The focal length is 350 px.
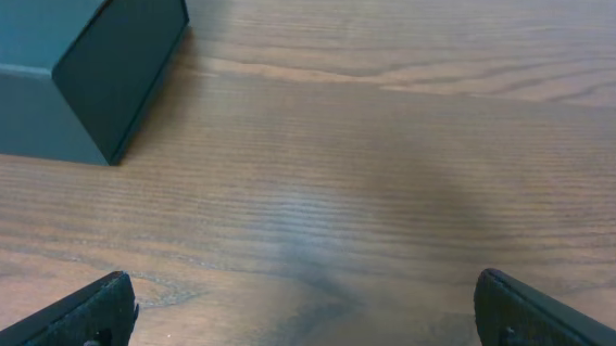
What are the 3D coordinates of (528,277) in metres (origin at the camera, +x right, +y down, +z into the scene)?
(0.133, 0.063, 0.215)

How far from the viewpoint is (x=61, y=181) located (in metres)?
0.233

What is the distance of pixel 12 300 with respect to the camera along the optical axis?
0.189m

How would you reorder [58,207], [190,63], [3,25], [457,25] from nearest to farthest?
[3,25] < [58,207] < [190,63] < [457,25]

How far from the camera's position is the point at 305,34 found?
1.116 ft

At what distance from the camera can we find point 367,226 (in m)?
0.228

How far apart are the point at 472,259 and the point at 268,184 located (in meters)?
0.137

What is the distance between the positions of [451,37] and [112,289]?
0.364m

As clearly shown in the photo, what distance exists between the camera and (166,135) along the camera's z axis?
0.261 m

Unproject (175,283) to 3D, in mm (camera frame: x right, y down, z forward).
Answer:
(-76, 63, 200)

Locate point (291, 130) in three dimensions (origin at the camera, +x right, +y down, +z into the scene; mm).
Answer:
(-13, -33, 270)

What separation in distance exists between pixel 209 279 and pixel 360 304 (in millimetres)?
87

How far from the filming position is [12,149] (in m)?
0.236

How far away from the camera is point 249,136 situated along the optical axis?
26.4 centimetres

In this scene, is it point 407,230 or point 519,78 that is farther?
point 519,78

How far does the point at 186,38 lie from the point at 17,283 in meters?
0.237

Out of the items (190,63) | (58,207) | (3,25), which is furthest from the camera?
(190,63)

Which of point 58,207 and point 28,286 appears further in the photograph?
point 58,207

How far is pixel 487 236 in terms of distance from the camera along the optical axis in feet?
0.749

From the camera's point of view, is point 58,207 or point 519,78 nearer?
point 58,207

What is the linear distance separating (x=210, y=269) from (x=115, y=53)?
0.156 metres

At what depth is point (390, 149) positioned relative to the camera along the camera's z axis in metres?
0.265

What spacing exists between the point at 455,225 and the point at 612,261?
96 mm
